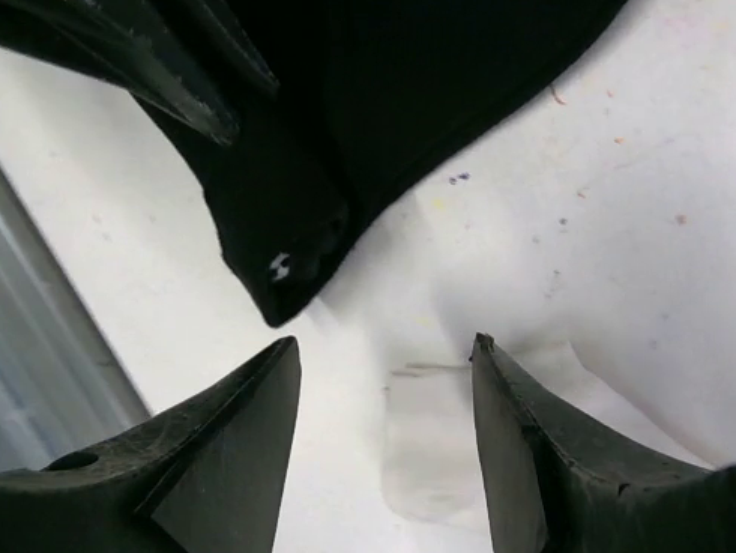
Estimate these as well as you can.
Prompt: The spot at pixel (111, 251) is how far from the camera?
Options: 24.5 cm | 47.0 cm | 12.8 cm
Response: 24.5 cm

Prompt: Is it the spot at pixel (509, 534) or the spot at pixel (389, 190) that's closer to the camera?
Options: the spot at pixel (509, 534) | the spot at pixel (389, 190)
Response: the spot at pixel (509, 534)

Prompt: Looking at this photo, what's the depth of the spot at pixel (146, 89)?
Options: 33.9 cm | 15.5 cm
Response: 15.5 cm

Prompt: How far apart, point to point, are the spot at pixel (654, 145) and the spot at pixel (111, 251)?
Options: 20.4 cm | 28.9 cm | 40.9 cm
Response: 20.4 cm

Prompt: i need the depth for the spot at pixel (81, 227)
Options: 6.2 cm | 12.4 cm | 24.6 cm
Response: 24.6 cm

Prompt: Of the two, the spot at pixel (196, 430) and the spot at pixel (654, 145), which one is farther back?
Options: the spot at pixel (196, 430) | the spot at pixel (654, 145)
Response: the spot at pixel (654, 145)

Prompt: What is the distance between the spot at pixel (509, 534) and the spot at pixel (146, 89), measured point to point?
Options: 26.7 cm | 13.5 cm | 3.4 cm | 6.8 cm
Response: 13.5 cm

